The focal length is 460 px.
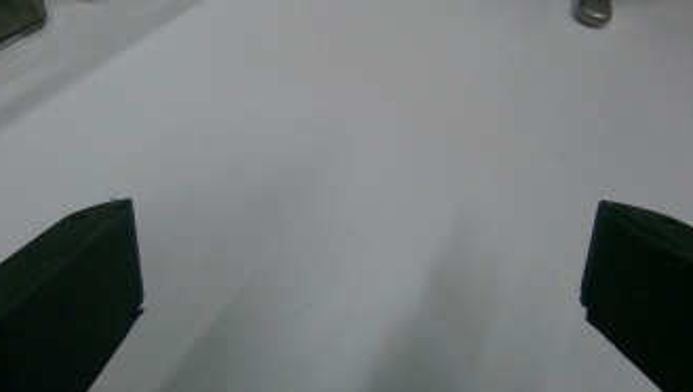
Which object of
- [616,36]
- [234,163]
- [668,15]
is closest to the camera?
[234,163]

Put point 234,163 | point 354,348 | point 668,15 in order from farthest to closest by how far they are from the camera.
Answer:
point 668,15 > point 234,163 > point 354,348

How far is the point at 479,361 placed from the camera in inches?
5.10

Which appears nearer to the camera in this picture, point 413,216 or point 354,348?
point 354,348

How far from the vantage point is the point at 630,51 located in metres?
0.242

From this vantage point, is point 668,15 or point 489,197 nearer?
point 489,197

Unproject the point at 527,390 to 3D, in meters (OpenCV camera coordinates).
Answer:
(0.049, 0.053, 0.128)

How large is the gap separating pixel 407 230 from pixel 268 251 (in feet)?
0.150

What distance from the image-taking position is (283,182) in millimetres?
151

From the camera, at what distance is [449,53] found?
0.211 m

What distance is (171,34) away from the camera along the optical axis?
0.182 meters

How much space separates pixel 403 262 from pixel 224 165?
0.217 ft

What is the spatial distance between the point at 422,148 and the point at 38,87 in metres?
0.140

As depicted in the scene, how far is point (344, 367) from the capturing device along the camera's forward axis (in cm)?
12.1

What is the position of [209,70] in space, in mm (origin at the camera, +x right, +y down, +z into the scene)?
(-54, -49, 174)

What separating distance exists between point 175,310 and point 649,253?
10.6cm

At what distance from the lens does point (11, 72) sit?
15.4 centimetres

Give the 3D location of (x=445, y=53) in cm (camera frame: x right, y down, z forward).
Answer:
(4.5, -6.5, 21.0)

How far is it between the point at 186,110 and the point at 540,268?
132 millimetres

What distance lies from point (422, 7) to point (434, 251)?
140 mm

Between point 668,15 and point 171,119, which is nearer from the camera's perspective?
point 171,119

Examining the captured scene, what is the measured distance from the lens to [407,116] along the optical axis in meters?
0.181

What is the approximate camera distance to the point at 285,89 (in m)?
0.176
